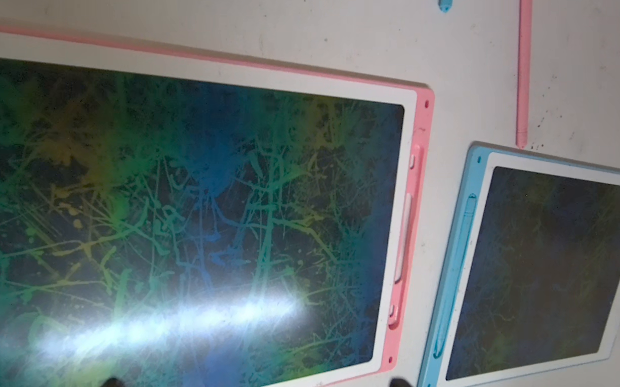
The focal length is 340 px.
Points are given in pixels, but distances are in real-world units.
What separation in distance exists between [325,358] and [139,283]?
0.442 ft

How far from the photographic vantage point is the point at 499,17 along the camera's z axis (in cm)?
26.1

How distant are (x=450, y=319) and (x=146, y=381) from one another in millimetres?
231

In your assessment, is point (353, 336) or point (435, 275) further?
point (435, 275)

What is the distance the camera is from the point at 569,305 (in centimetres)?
37.2

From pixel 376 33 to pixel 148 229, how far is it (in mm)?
167

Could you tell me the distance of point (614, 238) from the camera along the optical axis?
1.276 feet

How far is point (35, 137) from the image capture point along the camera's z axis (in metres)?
0.130

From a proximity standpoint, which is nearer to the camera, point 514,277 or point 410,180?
point 410,180

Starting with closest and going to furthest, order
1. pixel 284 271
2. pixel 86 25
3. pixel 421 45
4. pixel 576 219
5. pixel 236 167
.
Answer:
pixel 86 25 < pixel 236 167 < pixel 284 271 < pixel 421 45 < pixel 576 219

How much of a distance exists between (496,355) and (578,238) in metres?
0.129

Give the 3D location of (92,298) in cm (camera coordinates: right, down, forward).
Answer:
(-10.7, 4.9, 15.2)

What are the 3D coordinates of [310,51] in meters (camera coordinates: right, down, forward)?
(-0.002, -0.073, 0.192)

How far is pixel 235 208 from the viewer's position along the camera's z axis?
7.17 inches

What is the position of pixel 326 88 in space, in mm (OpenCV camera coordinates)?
(8, -56, 199)

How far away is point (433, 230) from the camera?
0.875 ft

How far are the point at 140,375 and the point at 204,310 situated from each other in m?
0.047

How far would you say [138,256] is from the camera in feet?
0.524

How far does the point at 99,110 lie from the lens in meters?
0.142

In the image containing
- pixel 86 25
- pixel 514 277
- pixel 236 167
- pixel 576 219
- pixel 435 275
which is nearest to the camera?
pixel 86 25

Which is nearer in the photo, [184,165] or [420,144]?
[184,165]

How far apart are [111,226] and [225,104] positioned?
0.080 m

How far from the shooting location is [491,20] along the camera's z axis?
258 mm
